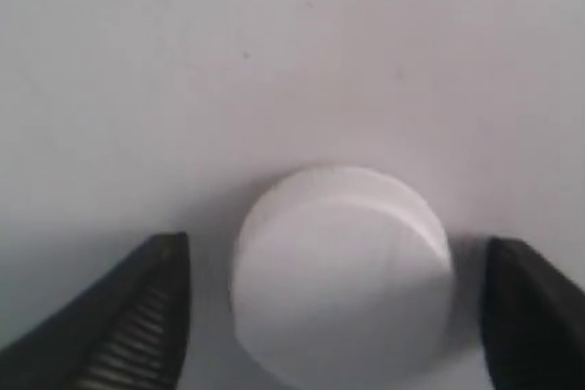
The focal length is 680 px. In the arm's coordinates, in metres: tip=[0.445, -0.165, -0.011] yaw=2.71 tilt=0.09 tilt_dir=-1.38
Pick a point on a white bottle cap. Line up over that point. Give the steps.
White bottle cap: pixel (340, 281)
Spot straight below the gripper: (347, 286)
Gap right in the picture ~ -0.001 m
Gap up in the picture ~ 0.007 m
Picture right, in the arm's axes = (cos(yaw), sin(yaw)) = (cos(2.71), sin(2.71)) = (-0.908, 0.418)
Picture up, in the arm's axes = (-sin(yaw), cos(yaw)) = (-0.418, -0.908)
Move = gap right * picture right + gap up * picture up = -0.001 * (-0.908, 0.418) + 0.007 * (-0.418, -0.908) = (-0.002, -0.007) m
Goal = tip + move = (0.445, -0.165) + (-0.002, -0.007) = (0.443, -0.172) m
Distance to move = sqrt((-0.002)**2 + (-0.007)**2) = 0.007 m
Lined up before moving (within 0.02 m)? 0.007 < 0.02, so yes
